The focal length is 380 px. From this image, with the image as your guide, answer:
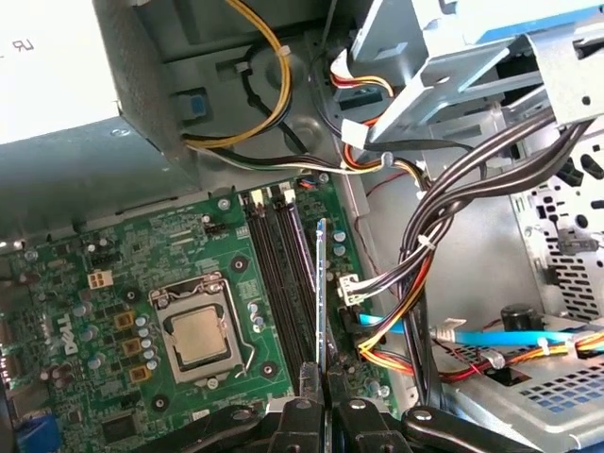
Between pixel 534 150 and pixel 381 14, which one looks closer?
pixel 381 14

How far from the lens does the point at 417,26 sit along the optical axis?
0.20 meters

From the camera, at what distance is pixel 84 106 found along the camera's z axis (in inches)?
4.69

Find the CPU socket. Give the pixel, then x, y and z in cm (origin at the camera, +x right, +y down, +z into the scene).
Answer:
(200, 338), at (-6.7, 7.1, 24.9)

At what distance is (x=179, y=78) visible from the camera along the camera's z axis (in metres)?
0.28

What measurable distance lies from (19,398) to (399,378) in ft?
0.80

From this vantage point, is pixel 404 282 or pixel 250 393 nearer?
pixel 404 282

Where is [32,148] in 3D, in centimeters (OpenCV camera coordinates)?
(-9.2, -2.8, 12.7)

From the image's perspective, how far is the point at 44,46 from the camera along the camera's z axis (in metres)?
0.12

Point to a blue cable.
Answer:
(491, 338)

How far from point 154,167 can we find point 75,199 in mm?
56

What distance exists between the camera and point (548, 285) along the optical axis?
0.970ft

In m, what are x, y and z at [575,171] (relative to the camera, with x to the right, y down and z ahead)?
(0.183, -0.040, 0.247)

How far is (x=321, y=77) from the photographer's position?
0.922 ft

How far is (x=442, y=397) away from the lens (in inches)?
8.16

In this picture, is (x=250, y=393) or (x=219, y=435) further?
(x=250, y=393)

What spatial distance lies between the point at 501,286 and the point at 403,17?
219 millimetres

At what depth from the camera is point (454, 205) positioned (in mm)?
212
